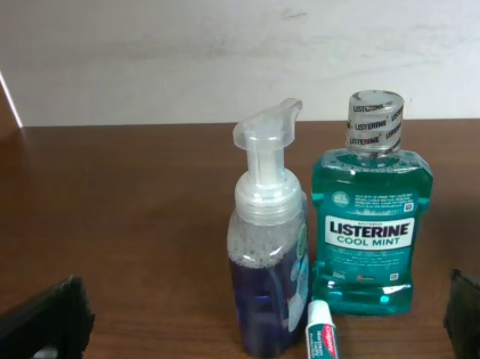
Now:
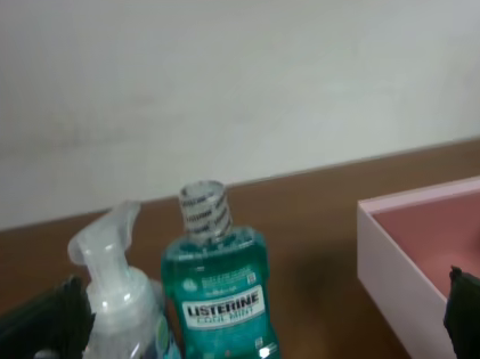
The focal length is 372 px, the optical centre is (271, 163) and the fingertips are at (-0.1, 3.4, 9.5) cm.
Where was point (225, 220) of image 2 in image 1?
[396, 137]
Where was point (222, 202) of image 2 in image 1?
[398, 116]
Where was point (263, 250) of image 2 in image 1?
[429, 180]
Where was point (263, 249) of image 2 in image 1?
[430, 179]
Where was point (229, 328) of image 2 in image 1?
[368, 254]
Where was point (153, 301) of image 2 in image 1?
[300, 206]
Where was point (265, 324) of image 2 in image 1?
[406, 260]
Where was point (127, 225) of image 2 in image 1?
[291, 121]
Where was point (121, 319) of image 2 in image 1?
[269, 214]
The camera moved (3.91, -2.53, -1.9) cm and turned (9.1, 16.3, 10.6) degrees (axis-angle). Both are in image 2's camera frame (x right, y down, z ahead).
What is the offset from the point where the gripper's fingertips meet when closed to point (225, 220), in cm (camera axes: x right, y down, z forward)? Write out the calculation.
In image 1: (396, 137)
Lens distortion: small
Without the rotation = (396, 137) rotated by (-9.1, -16.3, -10.6) degrees = (285, 184)
Parallax in x = 285 − 225 = 60 px
Pixels from centre = 285 − 271 = 14 px
Depth = (focal length × move right − pixels from centre × move ahead) / parallax = (372 × 3.91 − 14 × (-1.9)) / 60 = (1454.52 − (-26.6)) / 60 = 1481.12 / 60 = 24.7 cm
Right of the camera = (x − centre x) × depth / focal length = (225 − 271) × 24.7 / 372 = -3.1 cm
Down from the camera = (y − centre y) × depth / focal length = (220 − 163) × 24.7 / 372 = 3.8 cm
From the fingertips = (right, down, depth) − fingertips = (-3.1, 3.8, 24.7) − (-0.1, 3.4, 9.5) = (-3.0, 0.4, 15.2) cm
Would closing now pinch that exact spot? no
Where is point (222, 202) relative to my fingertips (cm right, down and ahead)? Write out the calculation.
In image 1: (398, 116)
Lens distortion: small
Without the rotation = (398, 116) rotated by (-9.1, -16.3, -10.6) degrees = (283, 165)
Parallax in x = 283 − 222 = 61 px
Pixels from centre = 283 − 271 = 12 px
Depth = (focal length × move right − pixels from centre × move ahead) / parallax = (372 × 3.91 − 12 × (-1.9)) / 61 = (1454.52 − (-22.8)) / 61 = 1477.32 / 61 = 24.2 cm
Right of the camera = (x − centre x) × depth / focal length = (222 − 271) × 24.2 / 372 = -3.2 cm
Down from the camera = (y − centre y) × depth / focal length = (202 − 163) × 24.2 / 372 = 2.5 cm
From the fingertips = (right, down, depth) − fingertips = (-3.2, 2.5, 24.2) − (-0.1, 3.4, 9.5) = (-3.1, -0.9, 14.7) cm
Would closing now pinch that exact spot? no
